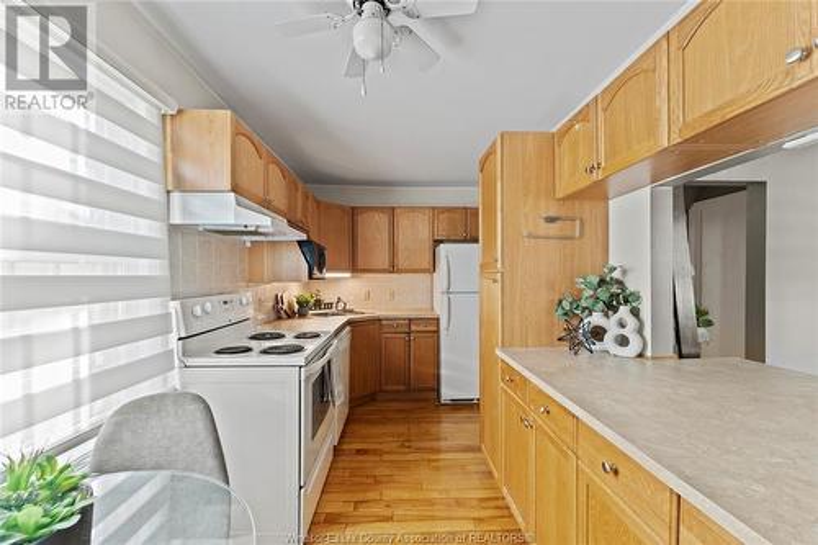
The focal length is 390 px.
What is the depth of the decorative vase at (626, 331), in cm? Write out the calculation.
Opposite edges: (624, 306), (624, 357)
Real span ≈ 25.5 cm
Span in pixels = 357 - 306 = 51 px
Distance from the camera = focal length · real span / span in pixels = 390 · 25.5 / 51 = 195.0 cm
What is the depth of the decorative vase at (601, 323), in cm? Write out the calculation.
Opposite edges: (597, 312), (603, 351)
Real span ≈ 20.3 cm
Span in pixels = √((603 - 597)² + (351 - 312)²) = 39 px
Distance from the camera = focal length · real span / span in pixels = 390 · 20.3 / 39 = 203.0 cm
